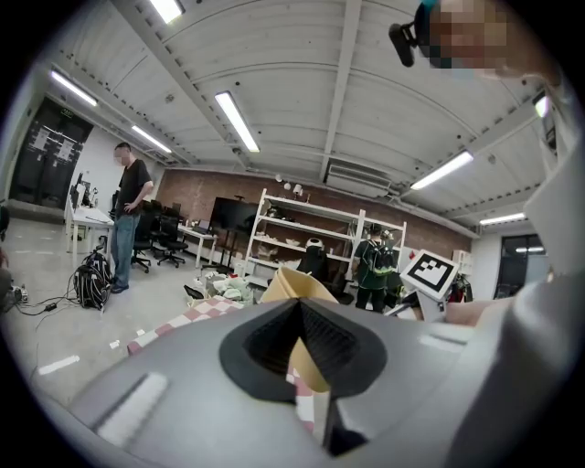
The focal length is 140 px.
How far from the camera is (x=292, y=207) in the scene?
2.930 meters

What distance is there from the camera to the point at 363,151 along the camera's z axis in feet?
6.664

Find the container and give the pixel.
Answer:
(292, 284)

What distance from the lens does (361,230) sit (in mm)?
2408

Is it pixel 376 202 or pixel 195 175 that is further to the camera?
pixel 195 175

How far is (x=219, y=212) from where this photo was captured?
2.894 metres

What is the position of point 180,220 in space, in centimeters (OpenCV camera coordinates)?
(-328.4, -36.3, 327.6)

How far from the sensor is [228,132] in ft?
7.350

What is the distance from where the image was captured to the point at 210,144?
271.9cm

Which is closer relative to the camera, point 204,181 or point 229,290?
point 229,290

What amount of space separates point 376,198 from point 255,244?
303.4 cm

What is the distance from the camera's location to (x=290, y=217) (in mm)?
3156

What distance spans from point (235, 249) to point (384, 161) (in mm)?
3522

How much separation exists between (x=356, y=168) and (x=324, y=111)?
1305mm

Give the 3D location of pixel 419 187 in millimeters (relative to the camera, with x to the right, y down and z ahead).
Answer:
(2132, -786, 1831)

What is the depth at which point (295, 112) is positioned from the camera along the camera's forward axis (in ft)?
5.222

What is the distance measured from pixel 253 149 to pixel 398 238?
3.538 metres

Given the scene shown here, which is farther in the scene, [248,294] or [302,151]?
[302,151]
